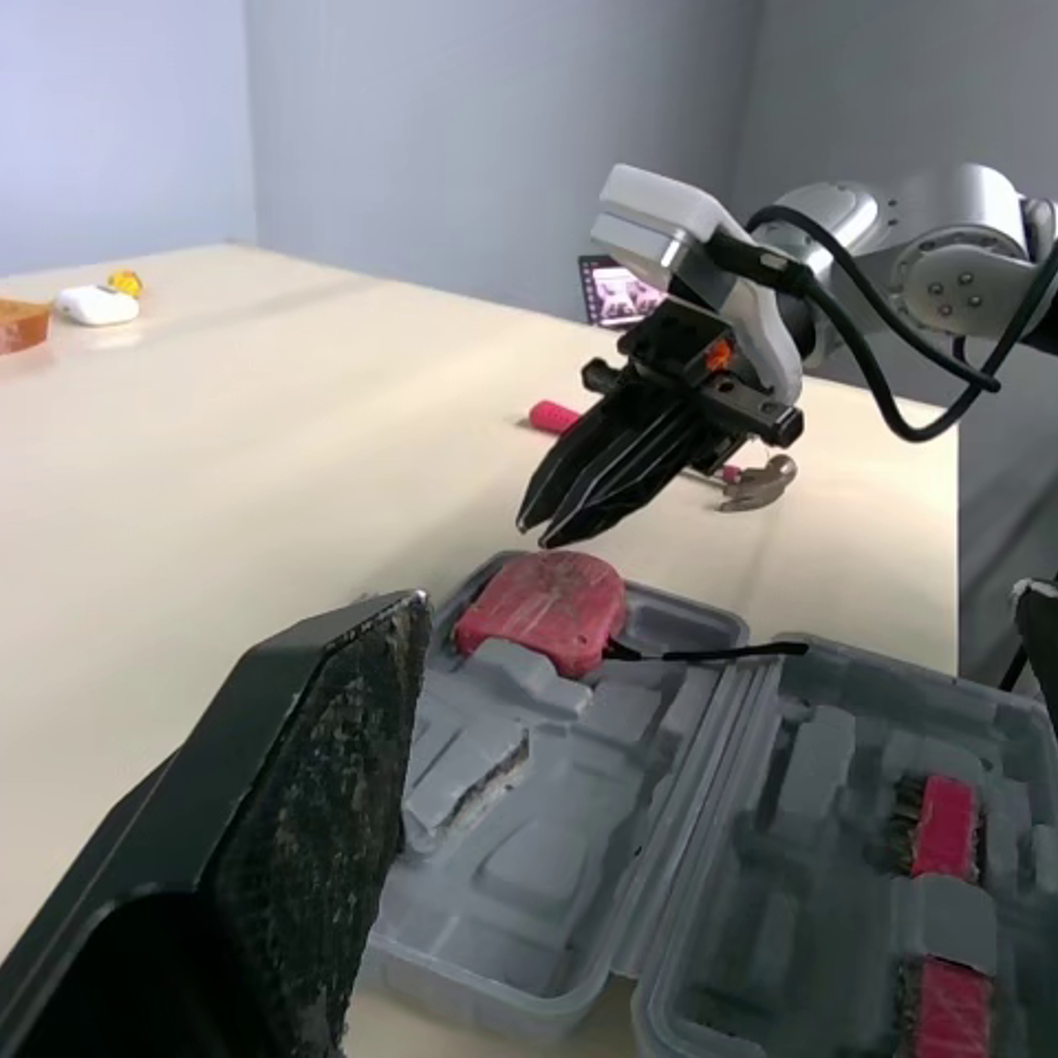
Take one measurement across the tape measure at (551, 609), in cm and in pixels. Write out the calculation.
Real span: about 5.9 cm
Edge pixels: (478, 593), (622, 626)
Apparent span = sqrt((622 - 478)^2 + (626 - 593)^2) = 148 px
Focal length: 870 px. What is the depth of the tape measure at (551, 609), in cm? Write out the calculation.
Distance = focal length * real span / apparent span = 870 * 5.9 / 148 = 34.7 cm
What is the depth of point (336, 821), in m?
0.073
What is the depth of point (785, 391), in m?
0.349
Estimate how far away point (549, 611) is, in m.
0.340
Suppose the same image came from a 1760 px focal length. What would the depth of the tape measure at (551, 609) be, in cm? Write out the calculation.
Distance = focal length * real span / apparent span = 1760 * 5.9 / 148 = 70.2 cm
